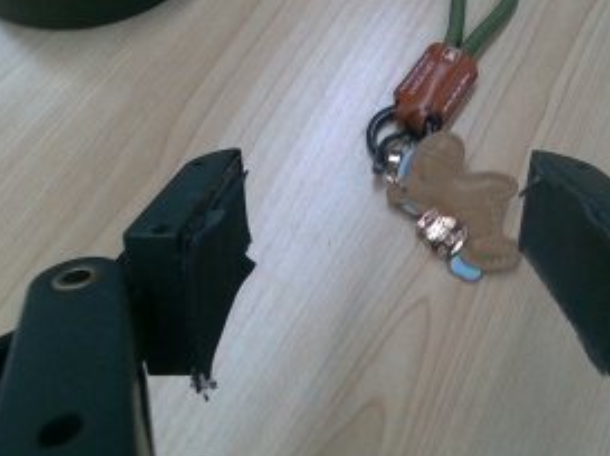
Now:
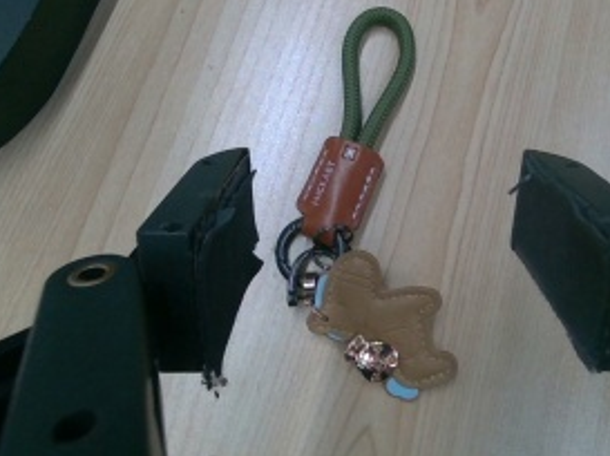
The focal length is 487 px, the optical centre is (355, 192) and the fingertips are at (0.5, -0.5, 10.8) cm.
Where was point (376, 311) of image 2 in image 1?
[453, 190]
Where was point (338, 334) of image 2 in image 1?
[413, 206]
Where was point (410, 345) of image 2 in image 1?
[479, 226]
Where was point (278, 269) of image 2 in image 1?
[366, 146]
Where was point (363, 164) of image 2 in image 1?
[460, 68]
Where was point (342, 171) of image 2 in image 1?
[441, 69]
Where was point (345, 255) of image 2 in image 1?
[433, 135]
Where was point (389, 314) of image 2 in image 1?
[465, 194]
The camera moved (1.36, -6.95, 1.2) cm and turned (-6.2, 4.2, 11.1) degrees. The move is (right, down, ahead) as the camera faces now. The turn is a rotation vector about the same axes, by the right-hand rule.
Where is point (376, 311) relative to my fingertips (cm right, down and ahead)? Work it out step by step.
Same point in image 1: (453, 190)
Lens distortion: small
Without the rotation = (453, 190) rotated by (6.2, -4.2, -11.1) degrees = (410, 122)
Disparity in y = 122 − 311 = -189 px
Pixels from centre = 122 − 192 = -70 px
Depth = (focal length × move down − pixels from centre × move ahead) ÷ disparity = (487 × (-6.95) − (-70) × 1.2) ÷ (-189) = (-3384.65 − (-84)) ÷ (-189) = -3300.65 ÷ (-189) = 17.5 cm
Right of the camera = (x − centre x) × depth ÷ focal length = (376 − 355) × 17.5 ÷ 487 = 0.8 cm
Down from the camera = (y − centre y) × depth ÷ focal length = (311 − 192) × 17.5 ÷ 487 = 4.3 cm
From the fingertips = (right, down, depth) − fingertips = (0.8, 4.3, 17.5) − (0.5, -0.5, 10.8) = (0.3, 4.8, 6.7) cm
Would closing now pinch that exact spot? no
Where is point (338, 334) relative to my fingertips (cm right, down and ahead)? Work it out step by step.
Same point in image 1: (413, 206)
Lens distortion: small
Without the rotation = (413, 206) rotated by (6.2, -4.2, -11.1) degrees = (374, 146)
Disparity in y = 146 − 334 = -188 px
Pixels from centre = 146 − 192 = -46 px
Depth = (focal length × move down − pixels from centre × move ahead) ÷ disparity = (487 × (-6.95) − (-46) × 1.2) ÷ (-188) = (-3384.65 − (-55.2)) ÷ (-188) = -3329.45 ÷ (-188) = 17.7 cm
Right of the camera = (x − centre x) × depth ÷ focal length = (338 − 355) × 17.7 ÷ 487 = -0.6 cm
Down from the camera = (y − centre y) × depth ÷ focal length = (334 − 192) × 17.7 ÷ 487 = 5.2 cm
From the fingertips = (right, down, depth) − fingertips = (-0.6, 5.2, 17.7) − (0.5, -0.5, 10.8) = (-1.1, 5.7, 6.9) cm
Would closing now pinch that exact spot? no
